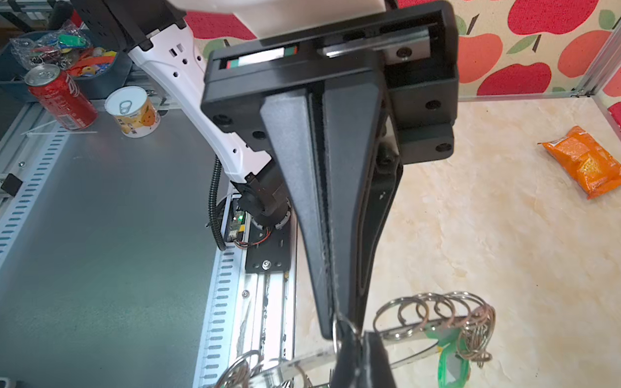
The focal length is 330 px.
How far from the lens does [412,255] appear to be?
56.0 centimetres

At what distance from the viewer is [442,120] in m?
0.14

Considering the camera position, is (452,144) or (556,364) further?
(556,364)

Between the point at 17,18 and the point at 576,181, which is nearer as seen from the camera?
the point at 576,181

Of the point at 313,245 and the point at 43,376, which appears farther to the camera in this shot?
the point at 43,376

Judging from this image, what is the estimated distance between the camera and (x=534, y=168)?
61.6cm

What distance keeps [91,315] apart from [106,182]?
230 mm

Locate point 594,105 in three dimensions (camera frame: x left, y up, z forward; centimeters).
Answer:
(-67.6, 19.4, 68.5)

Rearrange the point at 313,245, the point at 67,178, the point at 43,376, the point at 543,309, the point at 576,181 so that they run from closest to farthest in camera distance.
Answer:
the point at 313,245
the point at 543,309
the point at 43,376
the point at 576,181
the point at 67,178

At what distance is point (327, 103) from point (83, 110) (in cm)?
77.6

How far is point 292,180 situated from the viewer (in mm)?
120

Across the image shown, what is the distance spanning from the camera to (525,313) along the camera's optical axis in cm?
49.4

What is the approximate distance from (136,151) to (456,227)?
63.6cm

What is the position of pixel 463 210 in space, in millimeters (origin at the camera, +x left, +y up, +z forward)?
(-286, -27, 588)

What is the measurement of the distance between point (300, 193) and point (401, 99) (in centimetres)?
5.8

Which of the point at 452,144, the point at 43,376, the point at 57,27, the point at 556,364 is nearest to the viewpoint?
the point at 452,144

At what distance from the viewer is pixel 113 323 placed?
0.56 m

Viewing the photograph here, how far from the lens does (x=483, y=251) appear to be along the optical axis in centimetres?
54.8

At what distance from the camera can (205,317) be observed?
55.0cm

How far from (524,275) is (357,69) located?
55.7 cm

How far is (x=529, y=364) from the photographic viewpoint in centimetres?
46.2

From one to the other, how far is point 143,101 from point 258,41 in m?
0.65

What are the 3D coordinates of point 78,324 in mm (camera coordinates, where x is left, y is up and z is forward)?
(331, -174, 566)
